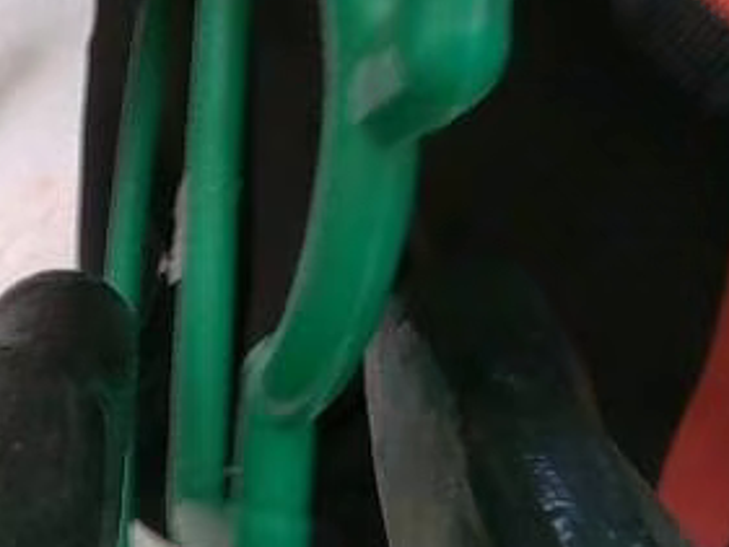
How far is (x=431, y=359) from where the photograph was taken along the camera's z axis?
7.7cm

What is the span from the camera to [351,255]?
0.076 m

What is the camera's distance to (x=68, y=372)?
73mm

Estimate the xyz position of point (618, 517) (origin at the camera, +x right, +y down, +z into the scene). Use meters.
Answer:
(0.015, 0.014, 0.065)

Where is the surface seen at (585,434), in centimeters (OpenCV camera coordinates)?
(1.4, 1.0, 7.1)

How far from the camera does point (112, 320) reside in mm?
89

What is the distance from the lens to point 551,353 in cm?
7.7

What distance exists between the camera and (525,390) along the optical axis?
7.3 centimetres

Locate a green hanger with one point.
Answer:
[260,377]

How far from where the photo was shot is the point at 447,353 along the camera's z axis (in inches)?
2.99

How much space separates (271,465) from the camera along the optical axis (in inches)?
3.36
